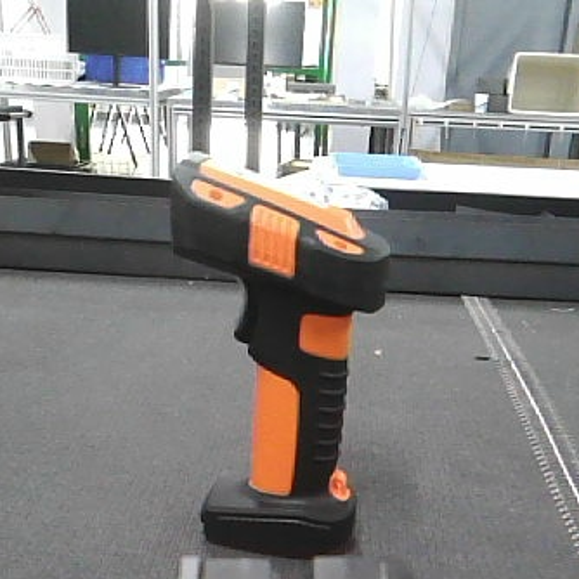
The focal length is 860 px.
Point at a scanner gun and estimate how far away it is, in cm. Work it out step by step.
Pixel: (286, 364)
Edges: (276, 180), (302, 550)
Span in the image = √((302 − 276)² + (550 − 180)²) = 371 px
Actual span ≈ 17.8 cm
Depth = focal length × actual span / span in the image = 860 × 17.8 / 371 = 41.3 cm
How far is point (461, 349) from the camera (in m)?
0.75
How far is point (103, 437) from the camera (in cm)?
54.3
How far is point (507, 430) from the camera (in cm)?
58.6
